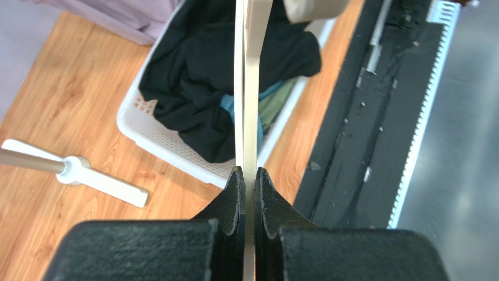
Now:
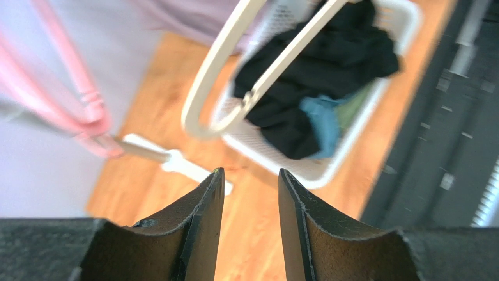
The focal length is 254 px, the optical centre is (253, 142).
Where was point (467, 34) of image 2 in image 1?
[376, 36]
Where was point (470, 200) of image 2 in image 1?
[387, 192]
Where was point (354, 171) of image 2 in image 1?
[282, 169]
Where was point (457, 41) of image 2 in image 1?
[371, 42]
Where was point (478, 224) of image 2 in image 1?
[394, 213]
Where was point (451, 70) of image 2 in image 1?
[366, 68]
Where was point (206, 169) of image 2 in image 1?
[115, 178]
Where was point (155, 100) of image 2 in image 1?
[48, 96]
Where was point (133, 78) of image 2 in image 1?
[14, 67]
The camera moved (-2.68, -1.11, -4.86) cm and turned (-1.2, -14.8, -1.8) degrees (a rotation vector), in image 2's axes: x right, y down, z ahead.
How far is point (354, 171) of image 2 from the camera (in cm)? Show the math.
Same point in image 1: (282, 169)
Lens distortion: small
Without the rotation = (282, 169) rotated by (1.2, 14.8, 1.8) degrees = (351, 167)
Disparity in y = 167 - 171 = -4 px, too small to triangulate
Depth by eye ≈ 48.5 cm
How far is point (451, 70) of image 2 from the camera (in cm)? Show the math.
Same point in image 1: (366, 68)
Lens distortion: small
Without the rotation = (366, 68) rotated by (1.2, 14.8, 1.8) degrees = (461, 54)
Disparity in y = 54 - 70 = -16 px
Pixels from centre = 54 - 142 = -88 px
Depth = (focal length × move down - pixels from centre × move ahead) / disparity = (254 × (-1.11) - (-88) × (-4.86)) / (-16) = (-281.94 - 427.68) / (-16) = -709.62 / (-16) = 44.4 cm
